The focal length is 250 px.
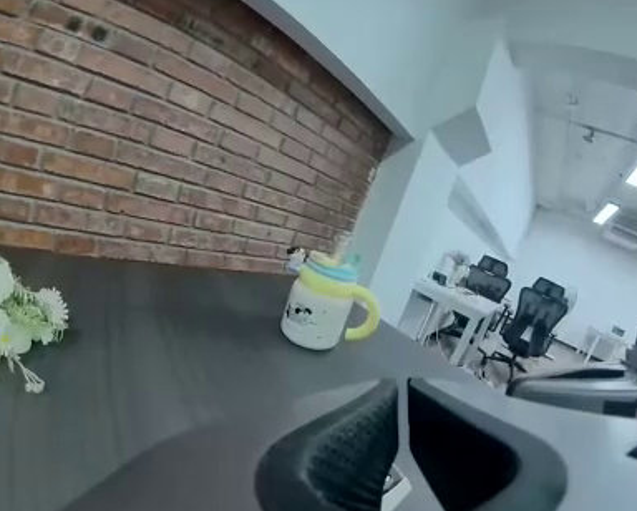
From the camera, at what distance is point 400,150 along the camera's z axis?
3.278 feet

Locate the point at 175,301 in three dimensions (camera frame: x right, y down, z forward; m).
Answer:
(-0.267, 0.081, 0.461)

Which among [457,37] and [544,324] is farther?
[544,324]

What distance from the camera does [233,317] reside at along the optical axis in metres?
0.478

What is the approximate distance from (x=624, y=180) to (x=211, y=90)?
15.946 ft

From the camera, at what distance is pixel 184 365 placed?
321 mm

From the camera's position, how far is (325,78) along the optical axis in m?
0.766

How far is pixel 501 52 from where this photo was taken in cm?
74.6

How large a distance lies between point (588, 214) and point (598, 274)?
4.323ft

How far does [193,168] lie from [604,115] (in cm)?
348.5

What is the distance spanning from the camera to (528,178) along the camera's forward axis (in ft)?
9.024

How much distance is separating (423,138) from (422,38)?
1.348ft

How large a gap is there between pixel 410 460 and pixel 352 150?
0.984 meters

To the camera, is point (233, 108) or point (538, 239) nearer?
point (233, 108)

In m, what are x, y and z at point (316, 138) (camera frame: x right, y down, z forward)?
(-0.023, -0.406, 0.851)

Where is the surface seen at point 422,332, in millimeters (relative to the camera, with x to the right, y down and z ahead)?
(939, 736, 2138)

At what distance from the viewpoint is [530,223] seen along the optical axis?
420.7cm

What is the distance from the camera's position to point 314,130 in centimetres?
83.2

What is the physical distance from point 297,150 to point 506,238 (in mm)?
3383

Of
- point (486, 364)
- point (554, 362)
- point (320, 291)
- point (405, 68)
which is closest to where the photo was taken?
point (320, 291)

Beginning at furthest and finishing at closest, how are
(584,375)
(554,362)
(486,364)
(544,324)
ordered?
(554,362) → (486,364) → (544,324) → (584,375)

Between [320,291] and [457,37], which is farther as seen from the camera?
[457,37]

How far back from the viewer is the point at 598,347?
280.8cm
